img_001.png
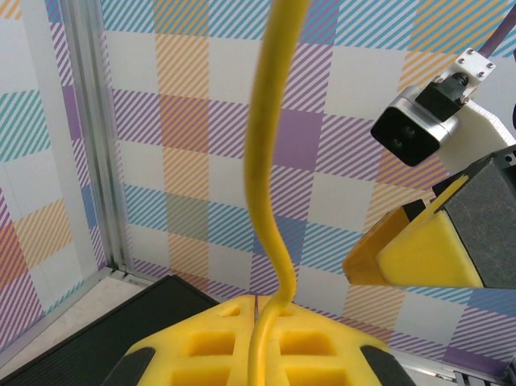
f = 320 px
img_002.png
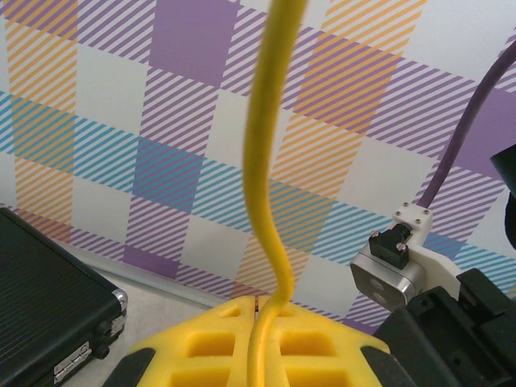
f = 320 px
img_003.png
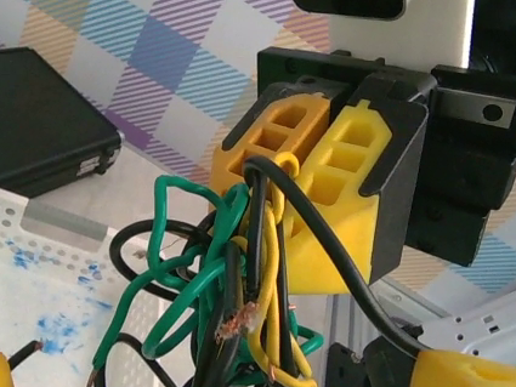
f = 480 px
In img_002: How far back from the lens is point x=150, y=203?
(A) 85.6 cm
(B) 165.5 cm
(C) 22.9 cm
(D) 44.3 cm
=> D
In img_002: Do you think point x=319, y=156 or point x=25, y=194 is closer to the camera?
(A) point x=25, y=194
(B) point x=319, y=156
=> B
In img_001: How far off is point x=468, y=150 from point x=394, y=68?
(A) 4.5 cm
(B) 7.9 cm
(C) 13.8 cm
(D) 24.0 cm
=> D
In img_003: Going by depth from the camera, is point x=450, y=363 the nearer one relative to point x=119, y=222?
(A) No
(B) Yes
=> B
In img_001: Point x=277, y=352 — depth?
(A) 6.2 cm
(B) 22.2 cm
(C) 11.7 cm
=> A
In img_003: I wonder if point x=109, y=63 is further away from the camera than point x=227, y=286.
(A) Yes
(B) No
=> A
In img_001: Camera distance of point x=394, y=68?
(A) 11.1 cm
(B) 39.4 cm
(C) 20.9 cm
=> B
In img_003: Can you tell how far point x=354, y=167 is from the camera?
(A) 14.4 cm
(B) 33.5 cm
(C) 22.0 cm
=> A
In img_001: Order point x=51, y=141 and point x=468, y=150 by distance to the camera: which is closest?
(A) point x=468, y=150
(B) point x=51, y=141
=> A
